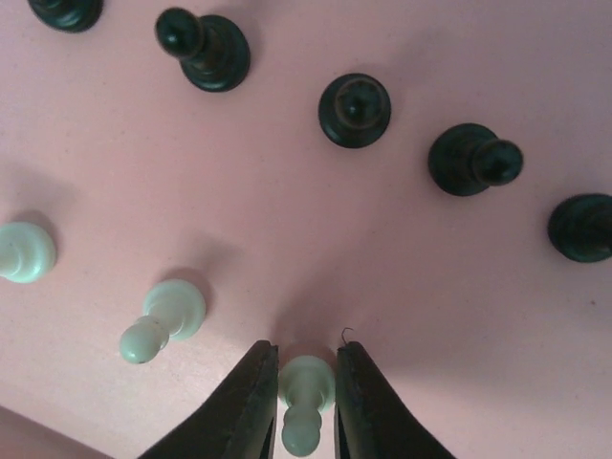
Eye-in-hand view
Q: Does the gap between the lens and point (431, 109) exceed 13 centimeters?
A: No.
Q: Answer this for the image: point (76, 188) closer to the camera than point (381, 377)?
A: No.
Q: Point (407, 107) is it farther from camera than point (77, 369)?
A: No.
